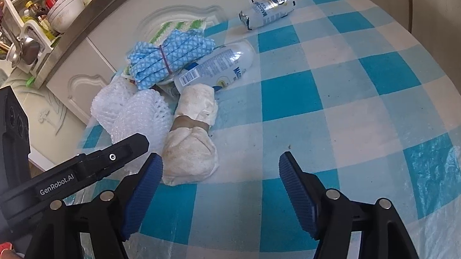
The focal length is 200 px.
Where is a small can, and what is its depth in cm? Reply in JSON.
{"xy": [264, 11], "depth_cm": 26.8}
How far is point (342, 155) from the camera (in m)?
0.122
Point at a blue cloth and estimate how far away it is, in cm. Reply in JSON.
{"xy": [182, 49], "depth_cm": 20.6}
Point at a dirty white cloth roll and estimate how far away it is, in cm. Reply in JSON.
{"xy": [190, 155], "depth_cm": 13.9}
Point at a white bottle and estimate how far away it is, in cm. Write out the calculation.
Pixel: (218, 69)
Opposite edges: (179, 91), (253, 48)
Size in the image = √((253 - 179)² + (91 - 48)²) = 86 px
Actual size ≈ 9.7 cm
Distance = focal length · actual size / size in the image = 200 · 9.7 / 86 = 22.6 cm
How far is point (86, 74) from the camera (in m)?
0.508
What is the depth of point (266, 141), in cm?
16.0
